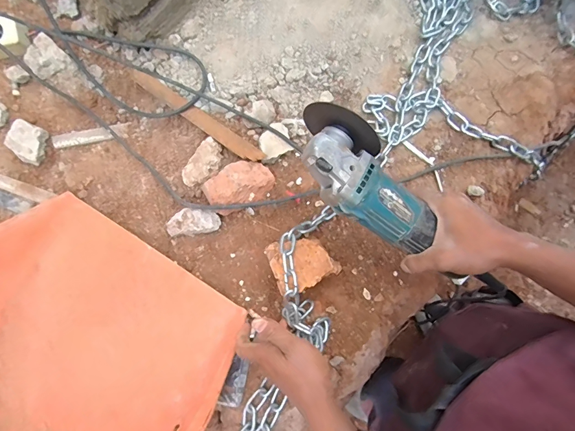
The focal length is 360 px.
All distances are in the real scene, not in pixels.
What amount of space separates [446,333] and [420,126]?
0.340 m

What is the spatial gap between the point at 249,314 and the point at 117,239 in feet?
0.824

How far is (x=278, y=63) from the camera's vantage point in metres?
0.655

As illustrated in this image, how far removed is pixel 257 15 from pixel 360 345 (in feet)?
2.036

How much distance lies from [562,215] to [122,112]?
55.84 inches

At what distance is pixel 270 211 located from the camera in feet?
1.968

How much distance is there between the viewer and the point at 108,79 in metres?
0.680

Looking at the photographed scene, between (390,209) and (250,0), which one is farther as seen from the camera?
(250,0)

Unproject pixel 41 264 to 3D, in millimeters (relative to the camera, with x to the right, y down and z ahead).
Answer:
(-399, 79, 589)

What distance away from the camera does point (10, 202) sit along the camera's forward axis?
2.084 feet

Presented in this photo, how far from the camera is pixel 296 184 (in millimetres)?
621

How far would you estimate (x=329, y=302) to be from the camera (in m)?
0.577

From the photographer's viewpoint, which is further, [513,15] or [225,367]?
[513,15]

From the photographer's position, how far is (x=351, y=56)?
25.55 inches

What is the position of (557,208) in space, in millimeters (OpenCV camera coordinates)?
(949, -24, 1277)

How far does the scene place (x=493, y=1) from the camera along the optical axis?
676 mm

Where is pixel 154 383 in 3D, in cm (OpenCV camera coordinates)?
(-19.8, 25.0, 54.1)

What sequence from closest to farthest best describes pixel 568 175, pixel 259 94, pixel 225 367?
pixel 225 367 → pixel 259 94 → pixel 568 175

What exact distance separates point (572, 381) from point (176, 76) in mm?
715

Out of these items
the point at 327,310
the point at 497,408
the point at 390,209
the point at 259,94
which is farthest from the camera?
the point at 259,94

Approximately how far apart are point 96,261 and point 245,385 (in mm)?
309

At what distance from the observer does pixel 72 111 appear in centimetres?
67.0

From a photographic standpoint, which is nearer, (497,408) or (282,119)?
(497,408)
